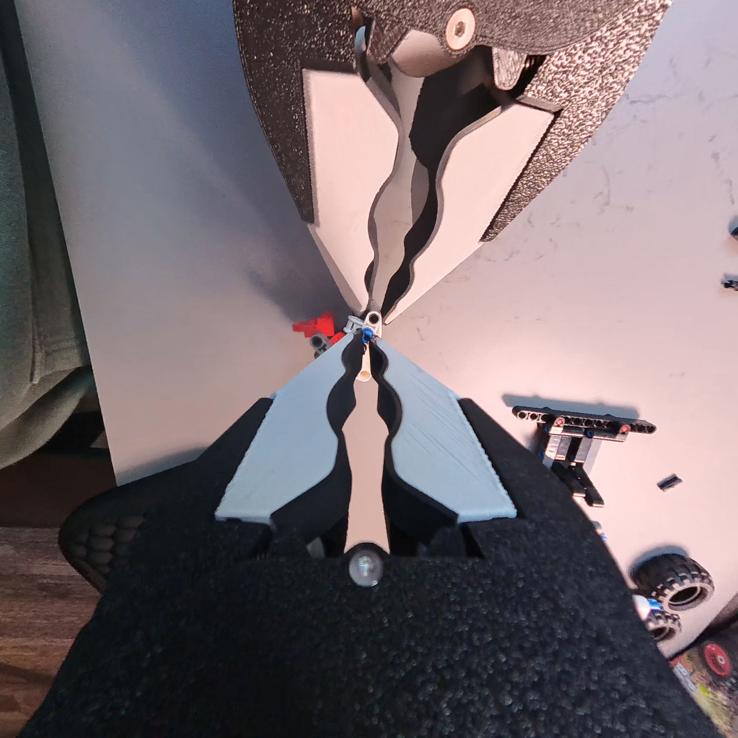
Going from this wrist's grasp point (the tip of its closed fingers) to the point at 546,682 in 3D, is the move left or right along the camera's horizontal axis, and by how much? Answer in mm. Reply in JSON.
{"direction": "right", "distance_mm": 23}

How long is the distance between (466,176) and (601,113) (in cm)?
3.5

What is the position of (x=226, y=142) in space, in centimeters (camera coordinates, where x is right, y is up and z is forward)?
(-7.0, 11.1, 15.2)

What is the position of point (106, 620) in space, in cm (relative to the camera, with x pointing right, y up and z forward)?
(-4.1, -4.0, 4.9)

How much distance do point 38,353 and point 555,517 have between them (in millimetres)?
244

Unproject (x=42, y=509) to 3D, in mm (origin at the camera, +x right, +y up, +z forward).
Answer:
(-321, -139, 305)

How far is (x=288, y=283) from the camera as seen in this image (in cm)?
17.9

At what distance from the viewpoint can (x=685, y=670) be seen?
34.0 centimetres

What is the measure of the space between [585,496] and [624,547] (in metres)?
0.132

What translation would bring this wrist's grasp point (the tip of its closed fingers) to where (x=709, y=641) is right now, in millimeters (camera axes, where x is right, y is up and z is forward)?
(369, -310, 183)

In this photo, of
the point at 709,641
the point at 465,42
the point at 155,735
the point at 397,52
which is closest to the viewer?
the point at 155,735

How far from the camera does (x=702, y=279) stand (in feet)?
0.621

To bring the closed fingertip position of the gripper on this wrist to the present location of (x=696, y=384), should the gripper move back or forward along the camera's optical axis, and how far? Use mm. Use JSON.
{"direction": "forward", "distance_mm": 65}

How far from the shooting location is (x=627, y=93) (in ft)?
0.497

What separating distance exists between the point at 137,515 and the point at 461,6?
0.948 feet

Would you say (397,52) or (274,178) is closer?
(397,52)

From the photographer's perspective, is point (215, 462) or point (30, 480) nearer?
point (215, 462)

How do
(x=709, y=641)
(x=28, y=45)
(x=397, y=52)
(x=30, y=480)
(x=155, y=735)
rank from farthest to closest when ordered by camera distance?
(x=709, y=641), (x=30, y=480), (x=28, y=45), (x=397, y=52), (x=155, y=735)

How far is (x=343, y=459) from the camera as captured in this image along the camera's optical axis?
7.7cm

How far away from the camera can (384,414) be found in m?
0.111

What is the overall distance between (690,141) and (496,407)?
0.174m

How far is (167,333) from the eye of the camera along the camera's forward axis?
0.187 m

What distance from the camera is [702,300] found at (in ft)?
0.638

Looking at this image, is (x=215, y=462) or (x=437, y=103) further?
(x=437, y=103)

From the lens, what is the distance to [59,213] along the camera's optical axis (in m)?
0.159

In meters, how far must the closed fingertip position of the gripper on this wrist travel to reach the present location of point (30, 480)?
0.369

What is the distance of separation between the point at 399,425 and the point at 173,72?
18.7 cm
